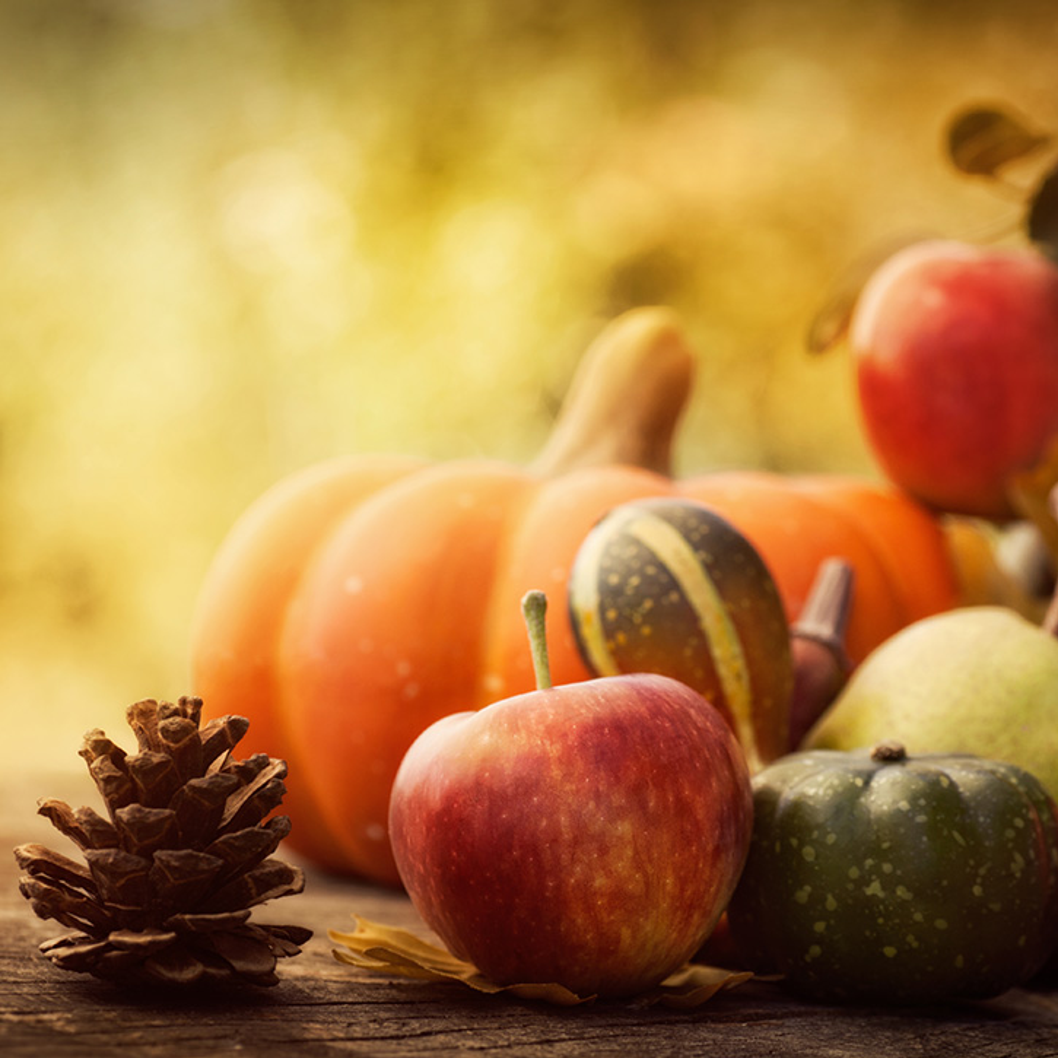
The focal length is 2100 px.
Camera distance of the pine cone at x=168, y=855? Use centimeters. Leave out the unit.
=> 39.4
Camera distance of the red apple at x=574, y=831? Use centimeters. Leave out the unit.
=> 40.8
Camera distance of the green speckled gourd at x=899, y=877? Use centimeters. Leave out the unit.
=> 42.9
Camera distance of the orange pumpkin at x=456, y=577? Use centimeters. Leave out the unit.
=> 56.3
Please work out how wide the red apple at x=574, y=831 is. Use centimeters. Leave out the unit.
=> 7.2
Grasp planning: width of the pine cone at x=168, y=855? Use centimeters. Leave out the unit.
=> 5.4
